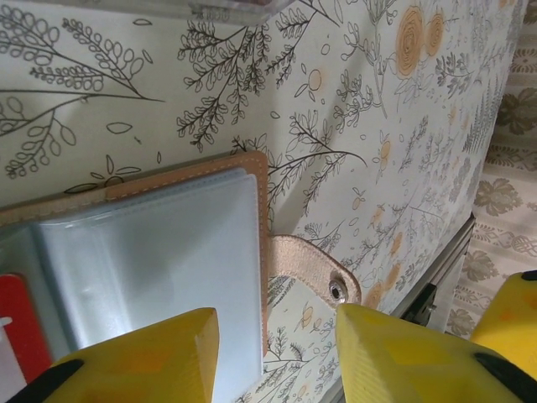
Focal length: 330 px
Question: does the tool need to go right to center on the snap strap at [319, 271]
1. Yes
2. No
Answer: 1.

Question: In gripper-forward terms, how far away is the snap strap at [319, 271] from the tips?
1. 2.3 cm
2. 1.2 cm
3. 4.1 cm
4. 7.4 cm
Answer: 3.

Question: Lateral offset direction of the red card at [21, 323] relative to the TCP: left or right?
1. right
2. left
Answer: 2.

